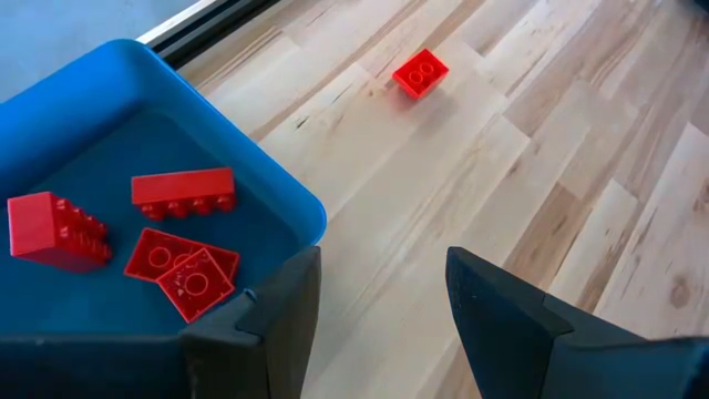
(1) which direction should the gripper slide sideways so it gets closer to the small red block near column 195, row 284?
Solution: Left
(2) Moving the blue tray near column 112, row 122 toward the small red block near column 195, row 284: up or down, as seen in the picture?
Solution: Down
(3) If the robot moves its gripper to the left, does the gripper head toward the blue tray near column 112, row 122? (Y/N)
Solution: Y
